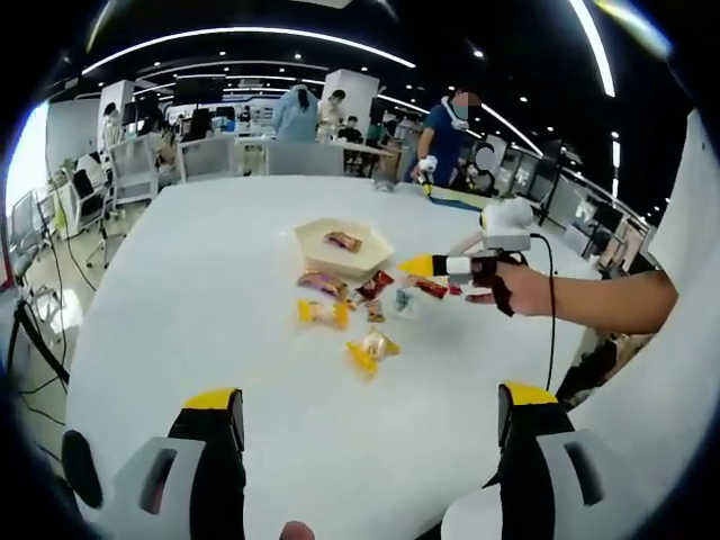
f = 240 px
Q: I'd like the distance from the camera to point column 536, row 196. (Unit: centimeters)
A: Point column 536, row 196 sits about 441.1 centimeters away.
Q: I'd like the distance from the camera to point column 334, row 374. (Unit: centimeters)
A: Point column 334, row 374 sits about 27.4 centimeters away.
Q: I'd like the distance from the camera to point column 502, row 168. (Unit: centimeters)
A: Point column 502, row 168 sits about 494.0 centimeters away.
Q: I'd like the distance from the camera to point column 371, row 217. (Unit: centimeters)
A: Point column 371, row 217 sits about 71.8 centimeters away.
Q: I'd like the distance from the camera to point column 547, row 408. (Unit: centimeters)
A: Point column 547, row 408 sits about 6.6 centimeters away.
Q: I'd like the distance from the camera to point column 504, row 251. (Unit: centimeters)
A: Point column 504, row 251 sits about 27.7 centimeters away.
